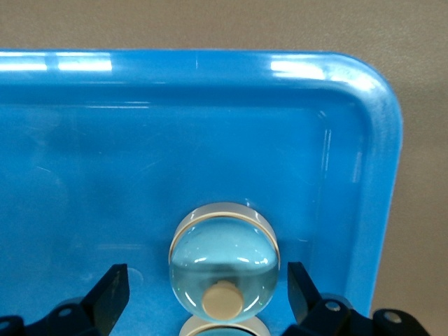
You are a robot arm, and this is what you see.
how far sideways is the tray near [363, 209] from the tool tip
right: 2.9 inches

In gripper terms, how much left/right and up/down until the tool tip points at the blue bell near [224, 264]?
right: 0.4 inches and up: 0.7 inches

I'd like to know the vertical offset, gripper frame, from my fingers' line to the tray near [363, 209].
up: 1.8 inches

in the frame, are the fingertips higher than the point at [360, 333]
yes

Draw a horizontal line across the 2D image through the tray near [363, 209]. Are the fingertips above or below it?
below

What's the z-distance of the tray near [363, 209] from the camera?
4.9 inches

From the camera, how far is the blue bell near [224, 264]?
5.1 inches

